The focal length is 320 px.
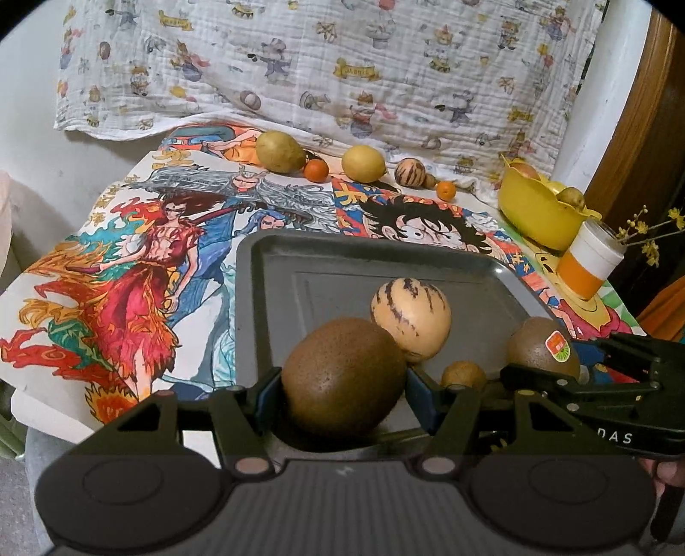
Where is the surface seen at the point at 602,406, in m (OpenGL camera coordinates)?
(0.132, -0.056, -0.116)

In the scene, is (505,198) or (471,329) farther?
(505,198)

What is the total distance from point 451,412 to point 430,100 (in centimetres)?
50.5

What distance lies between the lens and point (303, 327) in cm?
21.0

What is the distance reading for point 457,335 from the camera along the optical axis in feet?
0.818

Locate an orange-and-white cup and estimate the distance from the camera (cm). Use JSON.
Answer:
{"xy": [589, 261], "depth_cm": 34.9}

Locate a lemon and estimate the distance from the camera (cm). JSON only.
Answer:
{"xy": [364, 164], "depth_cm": 41.2}

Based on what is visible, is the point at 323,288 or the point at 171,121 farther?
the point at 171,121

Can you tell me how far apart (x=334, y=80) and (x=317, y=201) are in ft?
0.709

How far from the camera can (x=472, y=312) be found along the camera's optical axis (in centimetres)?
28.0

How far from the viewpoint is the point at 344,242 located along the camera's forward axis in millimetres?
284

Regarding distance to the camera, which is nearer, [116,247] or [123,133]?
[116,247]

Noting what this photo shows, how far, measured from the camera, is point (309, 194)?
0.368m

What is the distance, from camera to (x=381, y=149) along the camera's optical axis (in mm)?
490

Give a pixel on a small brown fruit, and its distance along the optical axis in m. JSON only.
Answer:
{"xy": [463, 375], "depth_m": 0.183}

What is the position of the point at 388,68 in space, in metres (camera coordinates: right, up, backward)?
(0.064, 0.350, -0.390)

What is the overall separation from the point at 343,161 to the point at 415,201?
0.390 feet

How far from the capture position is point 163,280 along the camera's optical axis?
0.683 ft

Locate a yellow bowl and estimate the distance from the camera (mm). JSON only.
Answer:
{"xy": [535, 210], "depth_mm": 425}

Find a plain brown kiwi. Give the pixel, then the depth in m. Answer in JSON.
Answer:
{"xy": [343, 377], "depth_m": 0.117}

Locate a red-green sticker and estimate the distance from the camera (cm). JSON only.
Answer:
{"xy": [558, 346], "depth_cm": 17.3}

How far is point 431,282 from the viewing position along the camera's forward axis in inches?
11.71

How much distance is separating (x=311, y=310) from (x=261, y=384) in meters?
0.108
